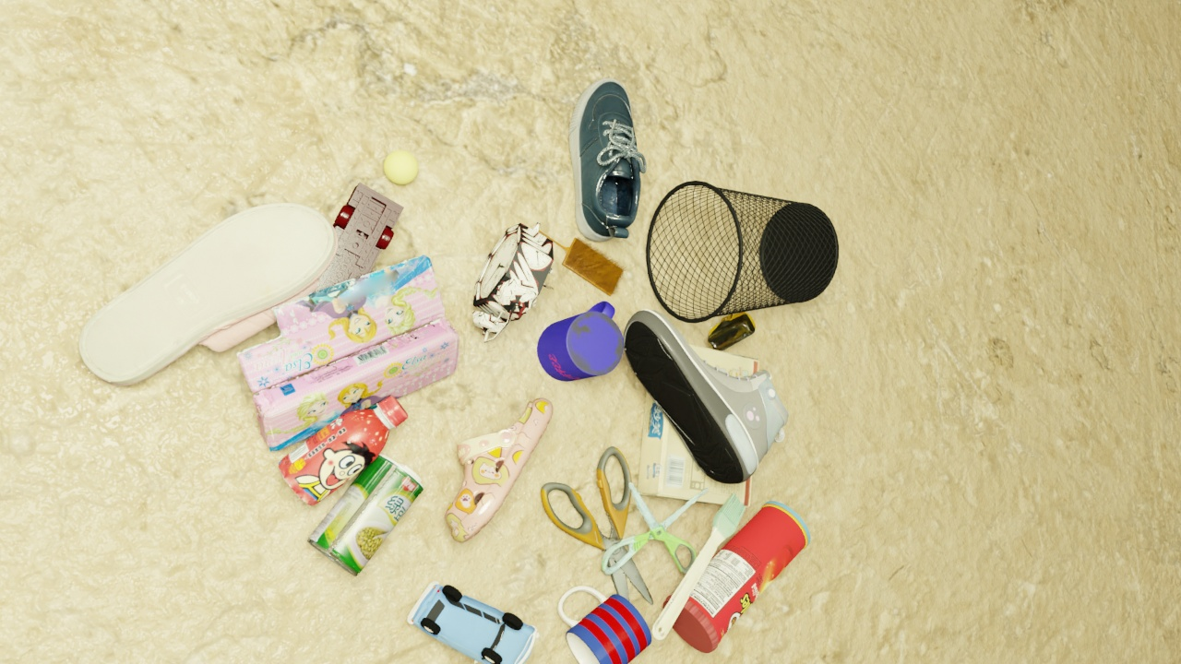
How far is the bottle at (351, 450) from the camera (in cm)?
90.6
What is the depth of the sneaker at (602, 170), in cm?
112.1
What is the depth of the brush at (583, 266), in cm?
112.0
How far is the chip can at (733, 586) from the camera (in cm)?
113.2
